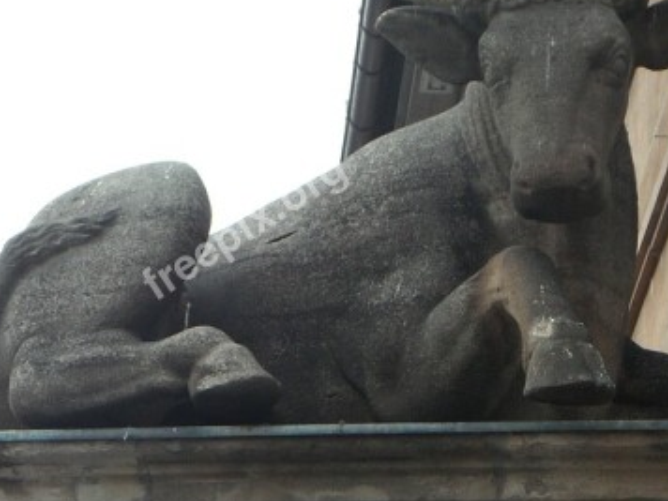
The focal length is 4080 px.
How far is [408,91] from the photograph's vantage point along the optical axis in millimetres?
29645

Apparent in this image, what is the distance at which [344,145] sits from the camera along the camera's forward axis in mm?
30981

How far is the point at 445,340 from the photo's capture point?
44.1ft

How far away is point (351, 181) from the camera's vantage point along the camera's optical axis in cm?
1397

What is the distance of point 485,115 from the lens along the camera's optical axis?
1376 cm

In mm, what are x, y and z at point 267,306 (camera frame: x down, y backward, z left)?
(191, -13825, 226)

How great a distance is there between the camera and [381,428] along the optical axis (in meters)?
12.8

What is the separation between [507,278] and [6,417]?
1.76m

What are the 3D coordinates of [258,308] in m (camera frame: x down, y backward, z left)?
(0.20, -13.83, 0.26)

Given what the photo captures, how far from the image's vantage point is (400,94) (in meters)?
29.8

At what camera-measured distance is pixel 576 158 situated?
1320 cm

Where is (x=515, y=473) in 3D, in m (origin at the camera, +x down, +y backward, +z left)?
(0.70, -12.82, -0.57)

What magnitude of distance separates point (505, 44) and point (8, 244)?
72.9 inches

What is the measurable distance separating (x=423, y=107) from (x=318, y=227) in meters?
16.0

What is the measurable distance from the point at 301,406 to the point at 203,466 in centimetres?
86

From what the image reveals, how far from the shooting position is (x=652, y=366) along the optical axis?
545 inches

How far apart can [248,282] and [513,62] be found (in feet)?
3.95

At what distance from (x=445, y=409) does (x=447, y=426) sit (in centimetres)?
64
